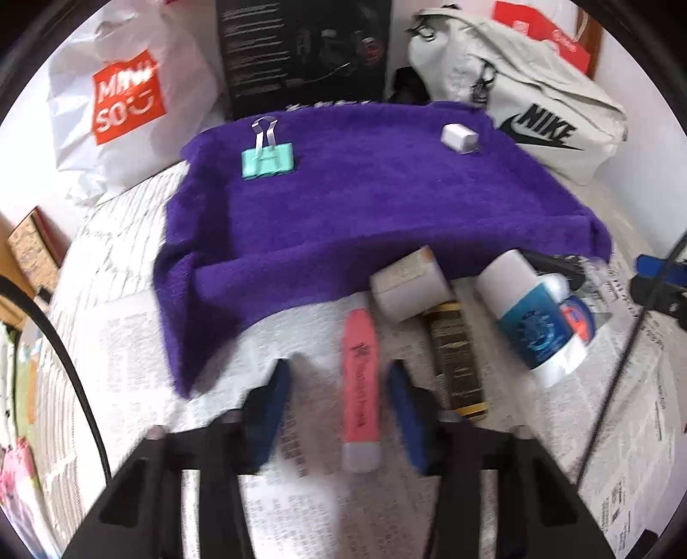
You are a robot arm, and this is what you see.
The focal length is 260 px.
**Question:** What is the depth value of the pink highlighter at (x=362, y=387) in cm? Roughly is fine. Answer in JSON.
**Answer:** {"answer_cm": 12}

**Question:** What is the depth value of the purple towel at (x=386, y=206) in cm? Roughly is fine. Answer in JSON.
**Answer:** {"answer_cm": 18}

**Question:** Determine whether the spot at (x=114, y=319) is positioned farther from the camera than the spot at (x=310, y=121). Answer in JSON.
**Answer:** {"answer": false}

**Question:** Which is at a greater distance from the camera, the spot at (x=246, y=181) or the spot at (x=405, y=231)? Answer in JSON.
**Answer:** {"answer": "spot at (x=246, y=181)"}

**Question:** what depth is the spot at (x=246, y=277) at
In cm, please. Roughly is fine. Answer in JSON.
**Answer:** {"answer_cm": 12}

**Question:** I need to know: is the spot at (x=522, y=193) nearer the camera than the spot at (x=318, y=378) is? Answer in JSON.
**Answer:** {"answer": false}

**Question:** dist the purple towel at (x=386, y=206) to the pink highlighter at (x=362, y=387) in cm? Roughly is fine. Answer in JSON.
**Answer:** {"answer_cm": 13}

